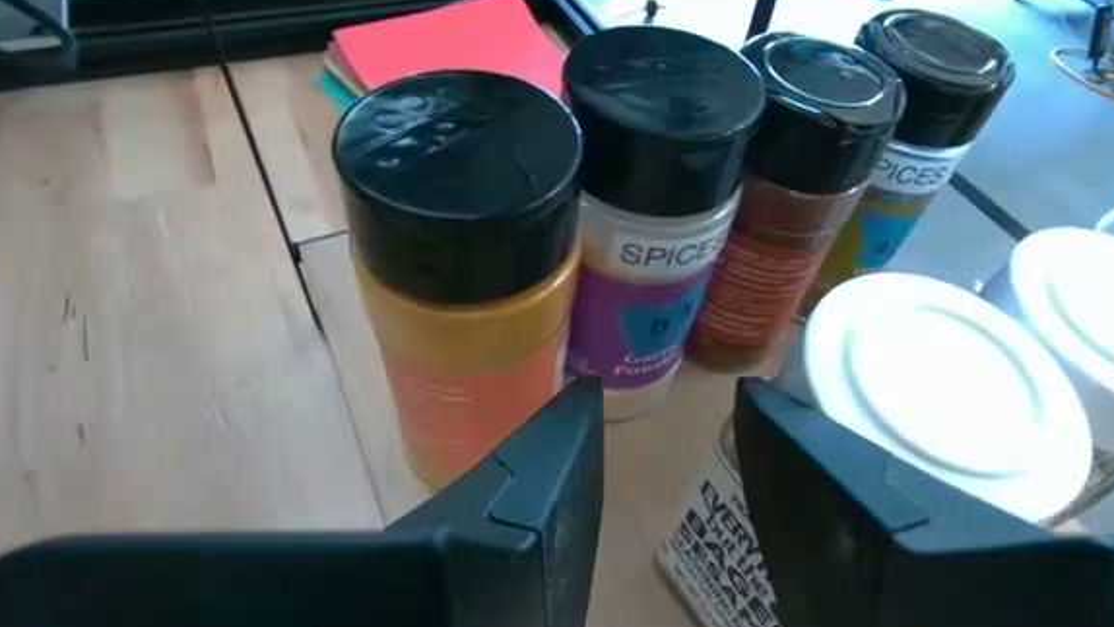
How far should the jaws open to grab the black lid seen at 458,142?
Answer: 3.9 cm
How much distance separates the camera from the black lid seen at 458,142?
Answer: 11.2 cm
